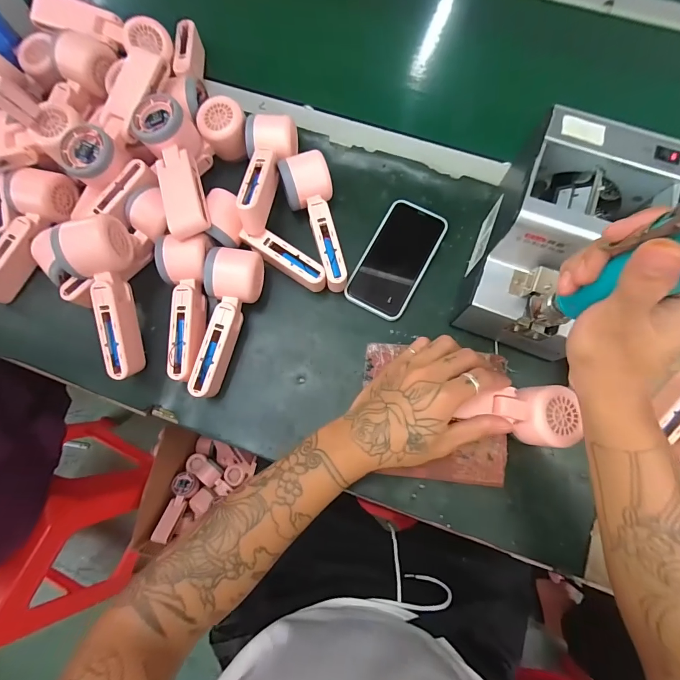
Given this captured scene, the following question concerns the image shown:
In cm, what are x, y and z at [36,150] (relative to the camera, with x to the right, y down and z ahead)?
(-34.7, -21.7, 42.3)

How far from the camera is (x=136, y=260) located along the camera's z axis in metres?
0.41

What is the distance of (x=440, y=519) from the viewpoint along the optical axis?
38.4 cm

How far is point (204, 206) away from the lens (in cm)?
40.2

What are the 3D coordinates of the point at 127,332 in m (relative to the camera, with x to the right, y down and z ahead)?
(-0.226, -0.008, 0.393)

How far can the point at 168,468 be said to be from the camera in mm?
911

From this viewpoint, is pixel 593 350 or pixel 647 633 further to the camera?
pixel 647 633

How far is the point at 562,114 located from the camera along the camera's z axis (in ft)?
1.05

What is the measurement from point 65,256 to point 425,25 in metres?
1.13

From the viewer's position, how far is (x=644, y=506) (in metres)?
0.26

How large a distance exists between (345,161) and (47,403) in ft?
2.36

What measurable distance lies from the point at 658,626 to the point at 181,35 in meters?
0.78

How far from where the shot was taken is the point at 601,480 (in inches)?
11.31

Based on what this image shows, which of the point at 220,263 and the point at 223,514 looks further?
the point at 220,263

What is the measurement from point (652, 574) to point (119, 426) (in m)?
1.26

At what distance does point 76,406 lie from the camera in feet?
3.66

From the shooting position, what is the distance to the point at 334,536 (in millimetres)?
524

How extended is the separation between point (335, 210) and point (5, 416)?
2.124 feet

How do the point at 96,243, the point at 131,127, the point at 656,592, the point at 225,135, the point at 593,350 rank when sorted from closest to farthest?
the point at 593,350 < the point at 656,592 < the point at 96,243 < the point at 131,127 < the point at 225,135

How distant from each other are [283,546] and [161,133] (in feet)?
1.44

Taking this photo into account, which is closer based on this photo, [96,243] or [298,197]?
[96,243]

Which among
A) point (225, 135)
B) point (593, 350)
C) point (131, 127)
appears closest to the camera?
point (593, 350)

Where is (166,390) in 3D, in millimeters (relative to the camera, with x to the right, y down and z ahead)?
(-203, 59, 431)
